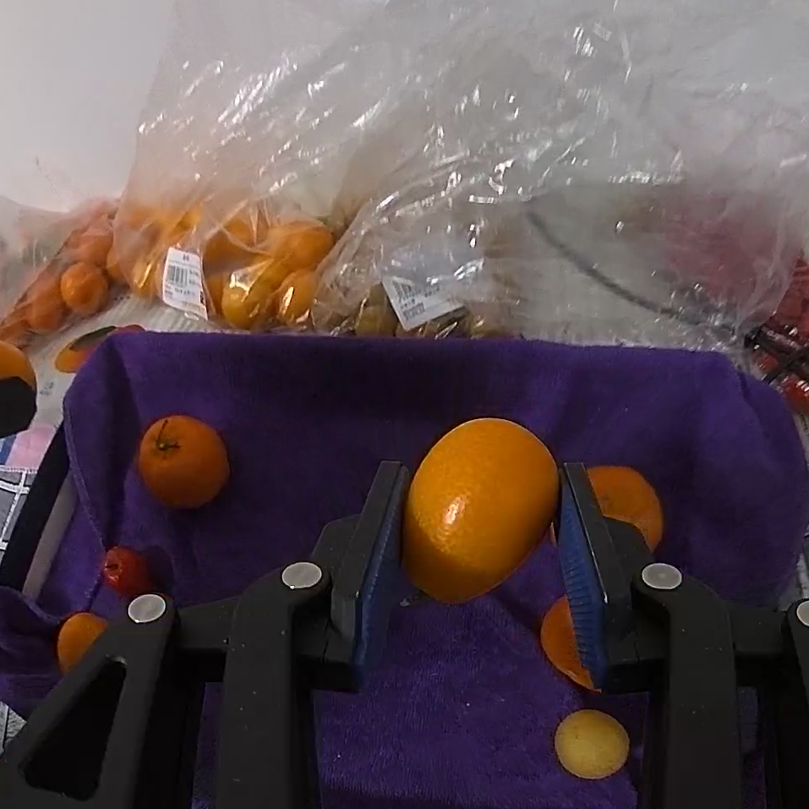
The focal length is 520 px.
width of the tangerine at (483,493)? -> Something like 0.041 m.
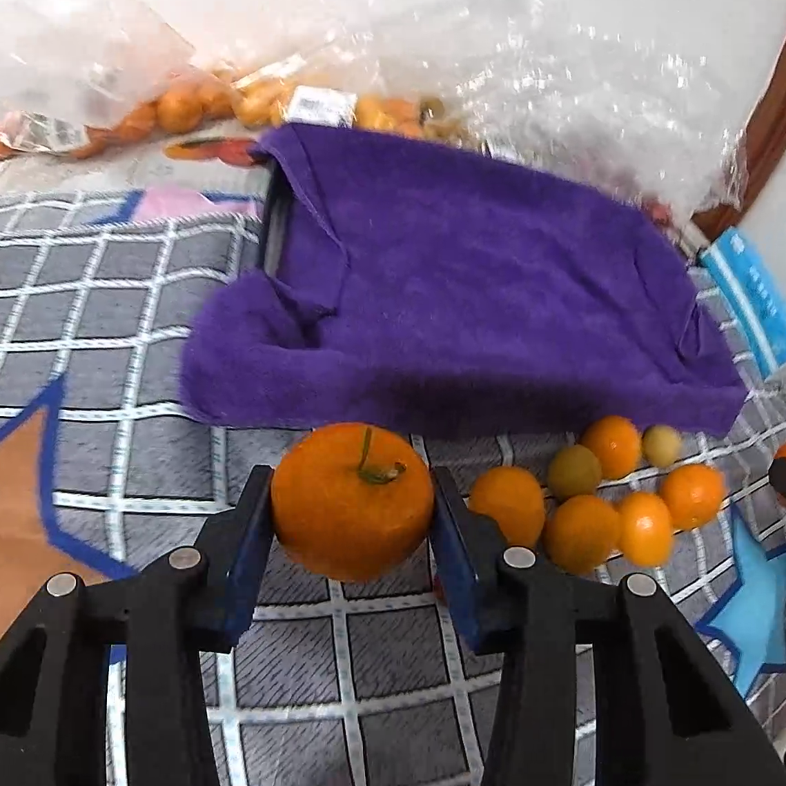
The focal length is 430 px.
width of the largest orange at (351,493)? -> Something like 0.038 m.
